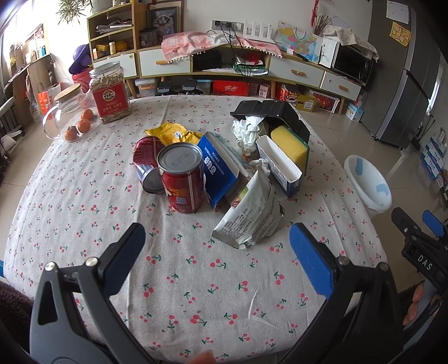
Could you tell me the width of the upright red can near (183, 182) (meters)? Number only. 0.047
